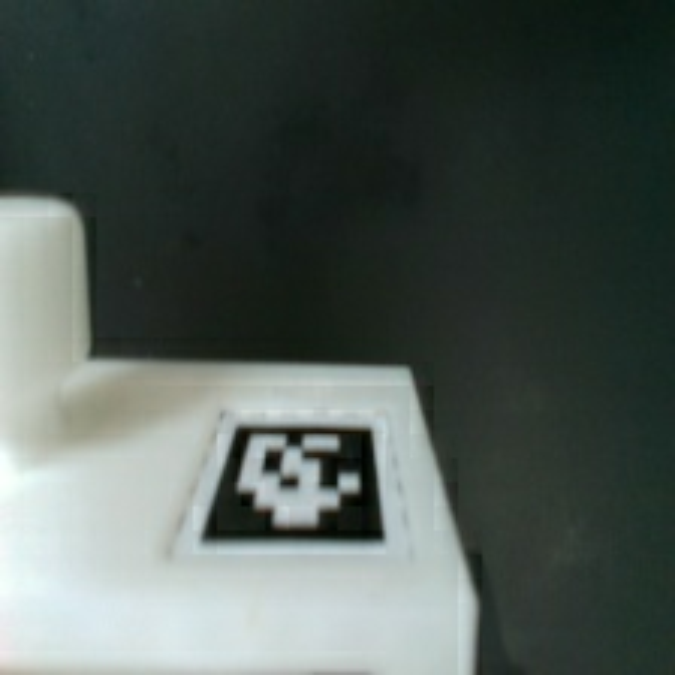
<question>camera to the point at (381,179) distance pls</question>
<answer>122 mm</answer>
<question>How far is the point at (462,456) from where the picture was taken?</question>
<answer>135 mm</answer>
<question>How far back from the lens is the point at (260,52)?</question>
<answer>118 mm</answer>
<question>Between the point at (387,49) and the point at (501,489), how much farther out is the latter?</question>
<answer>20 mm</answer>
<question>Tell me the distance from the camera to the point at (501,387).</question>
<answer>131 mm</answer>
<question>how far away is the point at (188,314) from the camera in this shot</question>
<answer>133 mm</answer>
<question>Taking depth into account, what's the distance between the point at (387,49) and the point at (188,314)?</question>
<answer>67 mm</answer>
